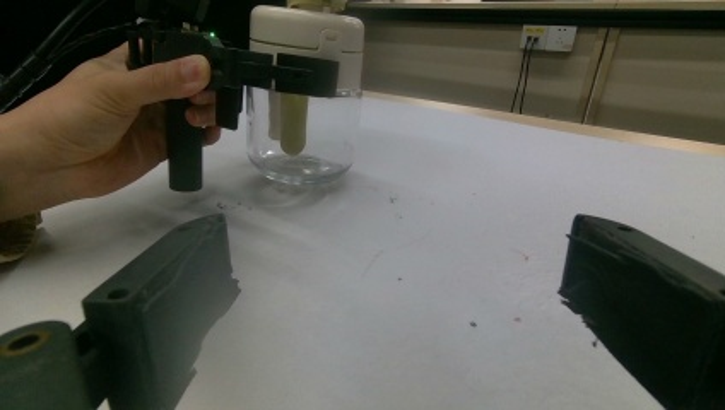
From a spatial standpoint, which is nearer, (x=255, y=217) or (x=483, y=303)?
(x=483, y=303)

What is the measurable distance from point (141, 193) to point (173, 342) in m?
0.282

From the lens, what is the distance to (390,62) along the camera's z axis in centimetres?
162.5

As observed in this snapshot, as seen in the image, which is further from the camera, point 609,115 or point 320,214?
point 609,115

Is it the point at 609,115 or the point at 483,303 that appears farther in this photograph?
the point at 609,115

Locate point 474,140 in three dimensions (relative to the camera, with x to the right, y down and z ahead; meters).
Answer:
(0.115, -0.065, 0.378)

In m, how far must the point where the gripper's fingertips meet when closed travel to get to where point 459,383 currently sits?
0.083

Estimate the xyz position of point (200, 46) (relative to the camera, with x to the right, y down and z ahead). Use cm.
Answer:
(-8.8, -8.7, 20.3)

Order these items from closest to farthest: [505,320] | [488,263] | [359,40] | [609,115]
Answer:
[505,320] < [488,263] < [359,40] < [609,115]

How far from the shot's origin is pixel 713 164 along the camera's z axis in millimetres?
316

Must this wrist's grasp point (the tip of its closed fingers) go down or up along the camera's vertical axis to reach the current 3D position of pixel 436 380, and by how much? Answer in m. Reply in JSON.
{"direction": "down", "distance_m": 0.066}

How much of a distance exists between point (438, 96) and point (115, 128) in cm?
149.8

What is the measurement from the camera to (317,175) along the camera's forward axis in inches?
10.95

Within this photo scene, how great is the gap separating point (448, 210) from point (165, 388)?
0.736ft

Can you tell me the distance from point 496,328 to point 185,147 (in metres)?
0.231

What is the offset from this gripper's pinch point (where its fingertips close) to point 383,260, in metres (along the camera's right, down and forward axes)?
(0.004, 0.027, 0.108)

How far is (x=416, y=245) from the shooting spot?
0.758 feet

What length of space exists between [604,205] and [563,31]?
4.020 ft

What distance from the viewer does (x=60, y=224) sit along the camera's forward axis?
0.877 ft

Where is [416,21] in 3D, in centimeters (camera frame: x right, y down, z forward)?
(21.8, -73.3, 148.0)

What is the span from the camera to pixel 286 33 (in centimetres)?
23.6

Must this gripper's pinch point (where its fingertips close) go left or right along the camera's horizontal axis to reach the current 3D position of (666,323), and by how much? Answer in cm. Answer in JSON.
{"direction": "right", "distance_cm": 4.5}

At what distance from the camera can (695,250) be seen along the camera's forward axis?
216 mm

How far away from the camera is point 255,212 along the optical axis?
0.271 meters

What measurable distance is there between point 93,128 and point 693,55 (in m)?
1.507

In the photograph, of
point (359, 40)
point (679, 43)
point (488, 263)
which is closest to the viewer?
point (488, 263)

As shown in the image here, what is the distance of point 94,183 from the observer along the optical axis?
23.2 cm
